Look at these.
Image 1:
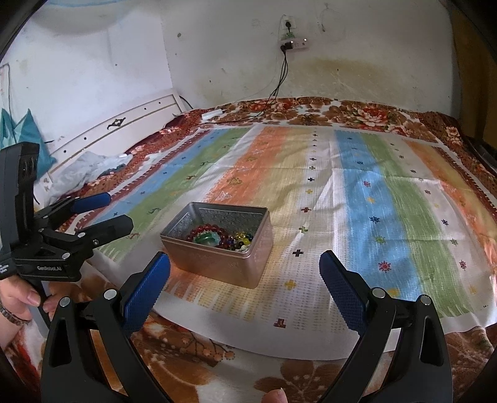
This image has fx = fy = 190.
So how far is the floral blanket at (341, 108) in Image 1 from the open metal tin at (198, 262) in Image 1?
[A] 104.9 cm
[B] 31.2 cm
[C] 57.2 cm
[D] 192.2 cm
[A] 104.9 cm
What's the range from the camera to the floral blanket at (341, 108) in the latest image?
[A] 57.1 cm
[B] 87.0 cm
[B] 87.0 cm
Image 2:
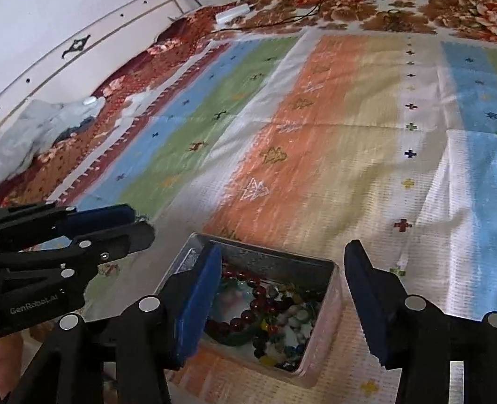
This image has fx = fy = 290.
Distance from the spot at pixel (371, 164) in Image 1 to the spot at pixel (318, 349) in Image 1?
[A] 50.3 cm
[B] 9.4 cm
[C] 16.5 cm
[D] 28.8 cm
[A] 50.3 cm
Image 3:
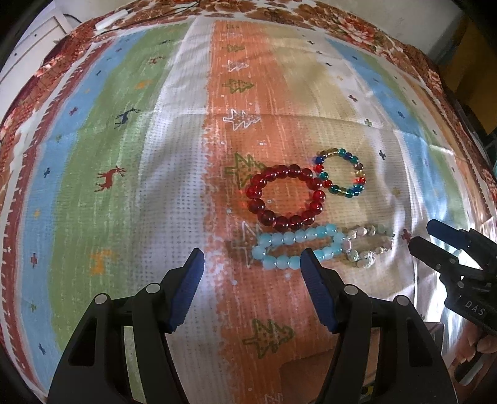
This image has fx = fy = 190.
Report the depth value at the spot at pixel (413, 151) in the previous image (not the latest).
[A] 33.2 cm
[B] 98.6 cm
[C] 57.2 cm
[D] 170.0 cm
[A] 33.2 cm
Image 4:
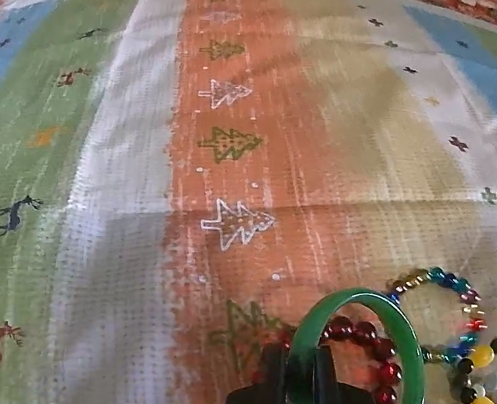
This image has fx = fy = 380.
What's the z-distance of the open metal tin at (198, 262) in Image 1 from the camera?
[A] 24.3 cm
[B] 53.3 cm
[A] 24.3 cm
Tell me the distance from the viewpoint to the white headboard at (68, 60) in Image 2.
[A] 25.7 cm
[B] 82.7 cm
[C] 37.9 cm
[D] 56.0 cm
[B] 82.7 cm
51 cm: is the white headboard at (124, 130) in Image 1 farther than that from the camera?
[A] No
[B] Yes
[B] Yes
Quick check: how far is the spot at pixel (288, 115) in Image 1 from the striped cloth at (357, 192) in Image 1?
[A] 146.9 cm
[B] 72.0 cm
[B] 72.0 cm
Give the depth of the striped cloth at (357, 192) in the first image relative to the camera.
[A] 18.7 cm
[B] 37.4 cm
[B] 37.4 cm
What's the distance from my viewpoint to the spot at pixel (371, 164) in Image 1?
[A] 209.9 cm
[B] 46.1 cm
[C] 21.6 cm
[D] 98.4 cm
[B] 46.1 cm
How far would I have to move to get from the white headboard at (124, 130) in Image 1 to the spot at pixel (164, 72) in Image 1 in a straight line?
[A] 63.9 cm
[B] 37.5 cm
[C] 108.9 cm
[A] 63.9 cm
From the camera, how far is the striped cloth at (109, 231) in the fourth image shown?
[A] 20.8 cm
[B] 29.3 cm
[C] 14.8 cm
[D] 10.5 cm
[A] 20.8 cm
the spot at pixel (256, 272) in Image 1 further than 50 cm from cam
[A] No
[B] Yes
[A] No
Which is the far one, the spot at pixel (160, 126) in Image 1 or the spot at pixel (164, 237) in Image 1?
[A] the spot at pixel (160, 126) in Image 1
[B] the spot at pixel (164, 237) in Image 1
[A] the spot at pixel (160, 126) in Image 1
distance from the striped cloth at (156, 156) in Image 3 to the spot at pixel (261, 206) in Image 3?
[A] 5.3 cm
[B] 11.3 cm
[B] 11.3 cm
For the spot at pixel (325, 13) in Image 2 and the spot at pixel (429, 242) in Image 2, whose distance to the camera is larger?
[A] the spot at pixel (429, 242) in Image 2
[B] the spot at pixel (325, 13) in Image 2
[B] the spot at pixel (325, 13) in Image 2
